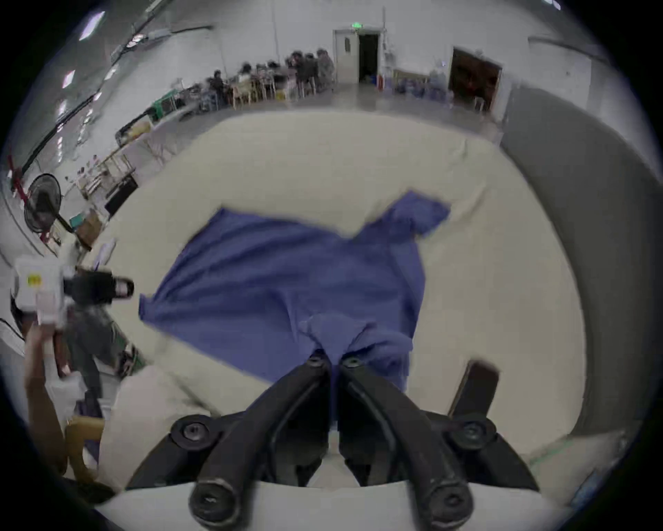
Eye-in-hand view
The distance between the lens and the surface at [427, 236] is 384 mm.
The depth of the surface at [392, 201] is 449 mm.
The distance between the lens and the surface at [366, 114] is 894 mm.
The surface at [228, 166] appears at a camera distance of 616 mm.
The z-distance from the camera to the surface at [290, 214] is 438 mm.
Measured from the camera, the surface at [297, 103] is 3063 mm away.
